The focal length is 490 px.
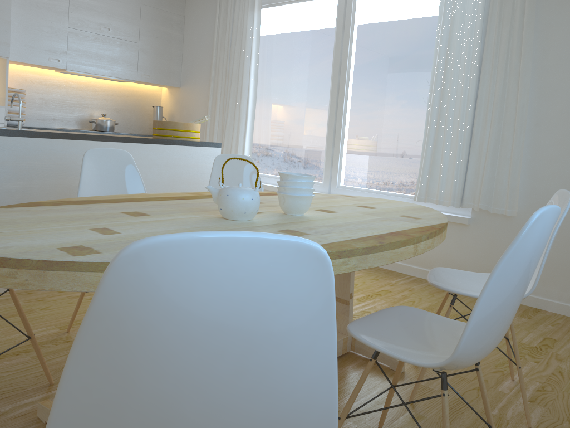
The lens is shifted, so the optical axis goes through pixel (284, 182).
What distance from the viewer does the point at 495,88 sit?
349cm

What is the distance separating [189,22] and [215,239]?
579 centimetres

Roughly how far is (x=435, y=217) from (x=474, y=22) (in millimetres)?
2057

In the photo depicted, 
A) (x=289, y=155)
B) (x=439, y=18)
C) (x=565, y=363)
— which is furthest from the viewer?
(x=289, y=155)

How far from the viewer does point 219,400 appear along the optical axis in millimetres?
623

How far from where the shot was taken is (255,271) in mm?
579

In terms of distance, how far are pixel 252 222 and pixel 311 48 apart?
3460 mm

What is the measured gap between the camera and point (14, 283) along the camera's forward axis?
1.02m

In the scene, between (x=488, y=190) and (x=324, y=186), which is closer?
(x=488, y=190)

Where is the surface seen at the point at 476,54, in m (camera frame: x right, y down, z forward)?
(1.38, -0.92, 3.54)

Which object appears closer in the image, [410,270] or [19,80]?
[410,270]

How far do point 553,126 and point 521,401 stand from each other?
77.6 inches

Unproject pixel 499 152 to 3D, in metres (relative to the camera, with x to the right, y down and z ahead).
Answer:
(1.51, -0.21, 3.48)

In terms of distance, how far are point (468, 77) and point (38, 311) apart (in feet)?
10.4

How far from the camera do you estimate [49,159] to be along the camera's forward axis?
2.99m

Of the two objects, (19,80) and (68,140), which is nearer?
(68,140)

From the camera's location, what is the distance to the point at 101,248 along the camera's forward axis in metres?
1.14

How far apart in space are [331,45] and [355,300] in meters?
2.48

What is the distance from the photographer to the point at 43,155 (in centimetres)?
295

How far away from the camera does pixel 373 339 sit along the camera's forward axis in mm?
1400

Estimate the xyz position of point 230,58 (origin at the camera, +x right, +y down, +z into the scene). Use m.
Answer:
(-0.58, -1.33, 5.28)

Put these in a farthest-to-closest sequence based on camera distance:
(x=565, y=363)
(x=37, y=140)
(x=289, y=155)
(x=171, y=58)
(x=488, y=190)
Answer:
(x=171, y=58) > (x=289, y=155) > (x=488, y=190) > (x=37, y=140) > (x=565, y=363)

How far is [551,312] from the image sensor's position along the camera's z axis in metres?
3.32
